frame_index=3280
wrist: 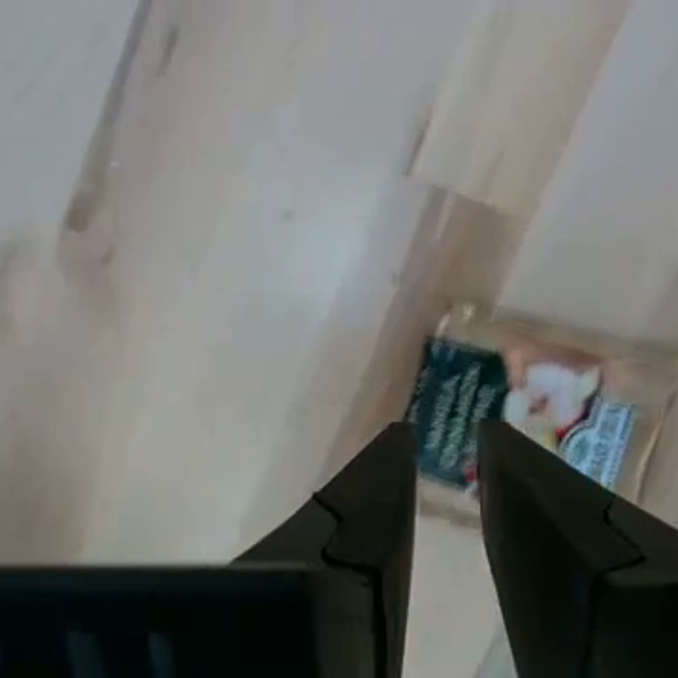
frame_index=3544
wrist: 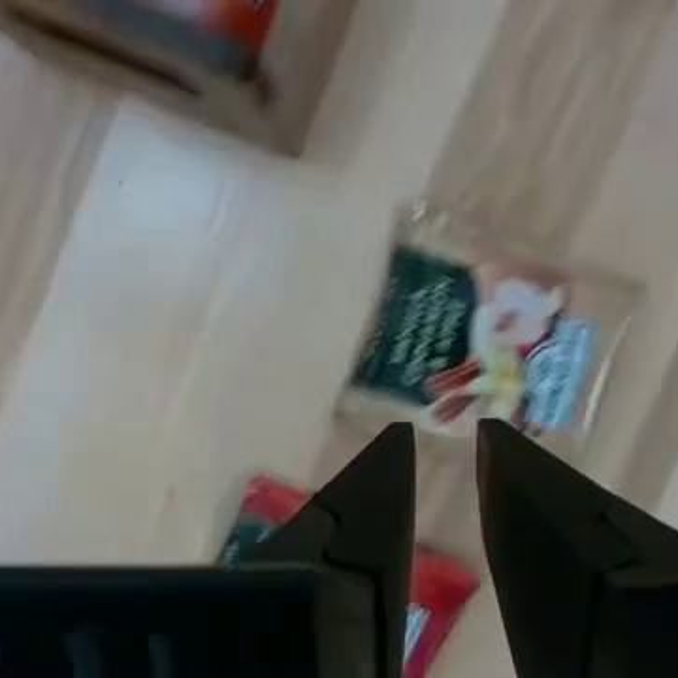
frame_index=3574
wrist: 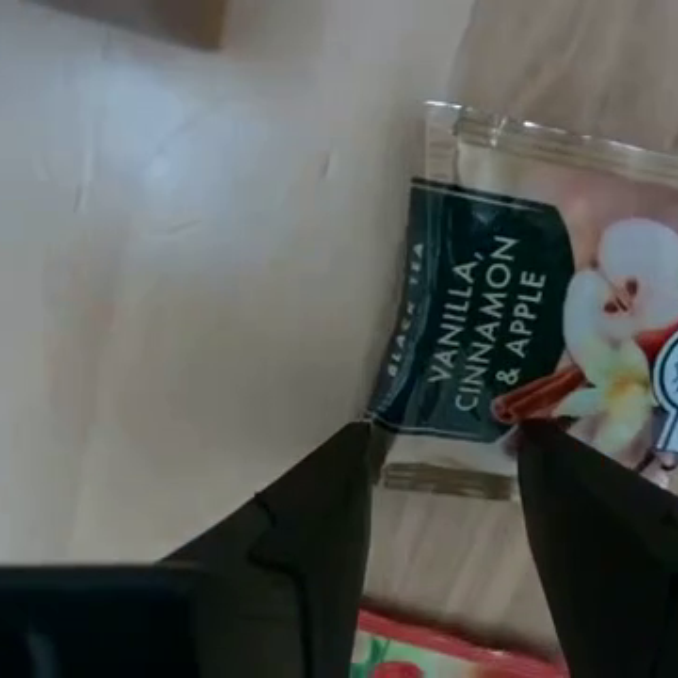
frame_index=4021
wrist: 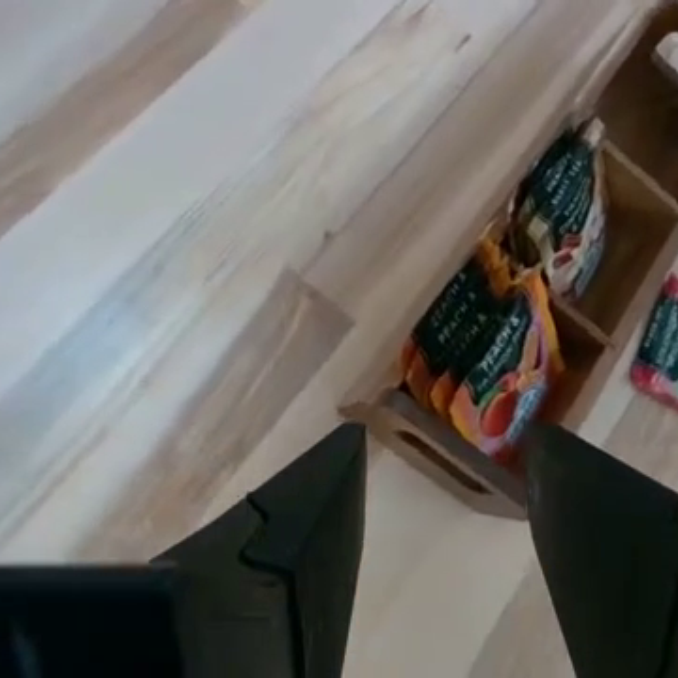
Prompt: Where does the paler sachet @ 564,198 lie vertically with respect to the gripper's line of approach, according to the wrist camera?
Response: 2.7 cm up

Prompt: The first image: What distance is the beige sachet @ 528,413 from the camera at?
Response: Roughly 17.8 cm

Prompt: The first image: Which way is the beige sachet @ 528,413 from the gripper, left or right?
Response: Right

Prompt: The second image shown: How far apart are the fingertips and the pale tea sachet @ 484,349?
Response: Roughly 7.4 cm

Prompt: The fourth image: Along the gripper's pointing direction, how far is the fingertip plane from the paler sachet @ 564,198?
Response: Roughly 15.3 cm

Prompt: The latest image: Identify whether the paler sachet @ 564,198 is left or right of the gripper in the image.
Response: Right

